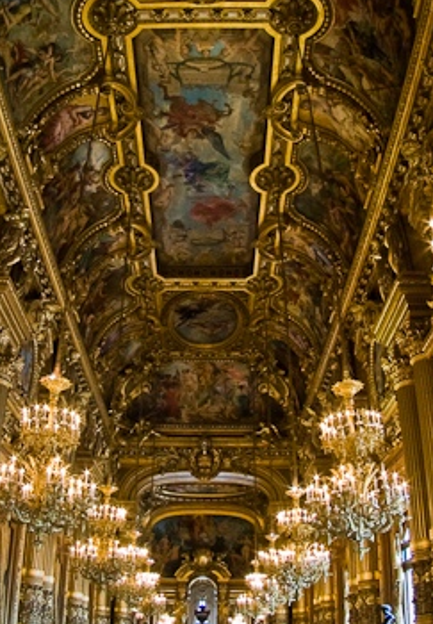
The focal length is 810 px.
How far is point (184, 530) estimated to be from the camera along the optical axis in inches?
1839

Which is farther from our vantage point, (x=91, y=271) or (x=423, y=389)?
(x=91, y=271)

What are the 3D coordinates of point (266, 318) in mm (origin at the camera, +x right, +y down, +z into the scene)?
(1407, 166, 23227)

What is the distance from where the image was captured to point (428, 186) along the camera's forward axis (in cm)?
1257

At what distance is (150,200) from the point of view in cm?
1825

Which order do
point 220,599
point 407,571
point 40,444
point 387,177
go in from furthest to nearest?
1. point 220,599
2. point 407,571
3. point 387,177
4. point 40,444

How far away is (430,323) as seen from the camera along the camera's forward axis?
47.6 ft

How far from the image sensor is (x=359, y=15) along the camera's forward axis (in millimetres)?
12713

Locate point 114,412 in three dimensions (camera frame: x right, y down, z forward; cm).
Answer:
(-340, 334, 2688)

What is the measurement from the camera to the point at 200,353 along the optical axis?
25672 mm

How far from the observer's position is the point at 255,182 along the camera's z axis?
56.6 ft

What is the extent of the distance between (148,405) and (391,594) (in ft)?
41.8

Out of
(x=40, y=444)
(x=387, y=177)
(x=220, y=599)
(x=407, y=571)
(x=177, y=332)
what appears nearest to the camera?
(x=40, y=444)

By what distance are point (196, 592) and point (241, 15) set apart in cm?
4634

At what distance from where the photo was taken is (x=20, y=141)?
13.6m

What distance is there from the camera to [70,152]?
51.6ft

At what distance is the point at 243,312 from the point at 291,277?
235cm

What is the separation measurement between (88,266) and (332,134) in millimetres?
7283

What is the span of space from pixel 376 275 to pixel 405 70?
5398mm

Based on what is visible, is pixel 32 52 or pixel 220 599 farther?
pixel 220 599

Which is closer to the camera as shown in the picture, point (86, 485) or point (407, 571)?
point (86, 485)

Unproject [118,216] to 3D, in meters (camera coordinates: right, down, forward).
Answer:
(-2.25, -2.19, 18.36)

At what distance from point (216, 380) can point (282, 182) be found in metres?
12.6
